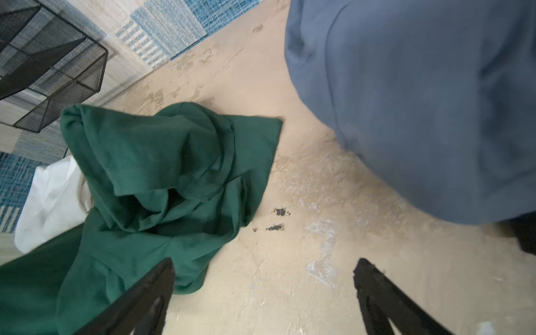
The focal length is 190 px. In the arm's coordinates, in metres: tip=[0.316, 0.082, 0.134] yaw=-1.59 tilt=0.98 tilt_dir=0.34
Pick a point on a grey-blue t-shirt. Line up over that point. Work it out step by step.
Grey-blue t-shirt: at (420, 116)
Where the gripper would land: (317, 263)
Error right in the picture ≈ 0.082 m
Error up in the picture ≈ 0.063 m
Picture right, in the arm's axes = (cos(yaw), sin(yaw)) = (cos(-1.59), sin(-1.59)) = (-0.019, -1.000)
Picture up, in the arm's axes = (-sin(yaw), cos(yaw)) = (1.000, -0.019)
Move = error right × picture right + error up × picture up = 0.082 × (-0.019, -1.000) + 0.063 × (1.000, -0.019) = (0.061, -0.083) m
New position = tip + move = (0.316, 0.082) + (0.061, -0.083) = (0.377, -0.001) m
Distance to move = √(0.061² + (-0.083)²) = 0.103 m
Lined up before moving (within 0.02 m)? 0.103 ≥ 0.02, so no
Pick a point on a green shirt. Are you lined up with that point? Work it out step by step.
Green shirt: at (159, 174)
Where the gripper would land: (317, 263)
Error right in the picture ≈ -0.124 m
Error up in the picture ≈ 0.077 m
Picture right, in the arm's axes = (cos(yaw), sin(yaw)) = (cos(-1.59), sin(-1.59)) = (-0.019, -1.000)
Picture up, in the arm's axes = (-sin(yaw), cos(yaw)) = (1.000, -0.019)
Move = error right × picture right + error up × picture up = -0.124 × (-0.019, -1.000) + 0.077 × (1.000, -0.019) = (0.079, 0.123) m
New position = tip + move = (0.316, 0.082) + (0.079, 0.123) = (0.395, 0.205) m
Distance to move = √(0.079² + 0.123²) = 0.146 m
Lined up (within 0.02 m)? 0.146 ≥ 0.02, so no
